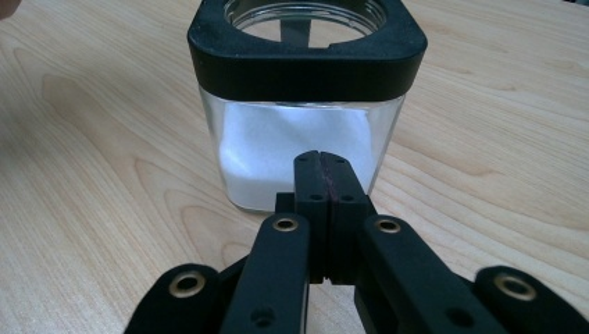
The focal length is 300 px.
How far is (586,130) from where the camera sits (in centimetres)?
19.0

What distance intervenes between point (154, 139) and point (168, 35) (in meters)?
0.14

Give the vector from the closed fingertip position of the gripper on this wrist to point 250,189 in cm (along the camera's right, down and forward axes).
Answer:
(-2.7, 0.3, 1.6)

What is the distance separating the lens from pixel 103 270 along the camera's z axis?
0.12 meters

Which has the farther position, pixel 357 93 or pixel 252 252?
pixel 357 93

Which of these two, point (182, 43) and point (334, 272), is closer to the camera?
point (334, 272)

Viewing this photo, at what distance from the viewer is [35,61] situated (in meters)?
0.23

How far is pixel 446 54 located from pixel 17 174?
0.30 metres

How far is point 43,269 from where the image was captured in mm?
123

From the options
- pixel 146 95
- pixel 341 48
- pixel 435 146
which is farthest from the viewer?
pixel 146 95

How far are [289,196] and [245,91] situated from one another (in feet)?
0.11

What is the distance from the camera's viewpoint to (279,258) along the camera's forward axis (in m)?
0.06

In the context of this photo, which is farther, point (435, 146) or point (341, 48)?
point (435, 146)

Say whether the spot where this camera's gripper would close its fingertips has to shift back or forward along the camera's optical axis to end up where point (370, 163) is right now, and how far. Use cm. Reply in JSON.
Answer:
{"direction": "forward", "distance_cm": 2.8}

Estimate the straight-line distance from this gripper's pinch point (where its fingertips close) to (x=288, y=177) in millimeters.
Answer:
11

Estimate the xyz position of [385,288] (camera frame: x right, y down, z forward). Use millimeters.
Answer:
(18, 24, 61)

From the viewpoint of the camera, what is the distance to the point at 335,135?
120 mm

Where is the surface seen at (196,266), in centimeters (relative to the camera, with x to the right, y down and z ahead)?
(-2.0, 2.0, 6.2)

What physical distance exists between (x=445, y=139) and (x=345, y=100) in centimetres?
11.9

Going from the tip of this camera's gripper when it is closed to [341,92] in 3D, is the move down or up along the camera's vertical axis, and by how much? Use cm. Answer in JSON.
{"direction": "up", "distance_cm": 2.8}

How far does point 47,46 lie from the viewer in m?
0.25

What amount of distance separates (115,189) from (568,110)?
0.938ft

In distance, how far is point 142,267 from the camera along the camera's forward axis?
12.4cm

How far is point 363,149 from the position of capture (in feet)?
0.44

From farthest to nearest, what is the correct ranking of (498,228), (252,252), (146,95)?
(146,95)
(498,228)
(252,252)

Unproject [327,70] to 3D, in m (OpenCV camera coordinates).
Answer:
(0.009, -0.027, 0.083)

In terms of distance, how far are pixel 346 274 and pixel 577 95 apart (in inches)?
9.69
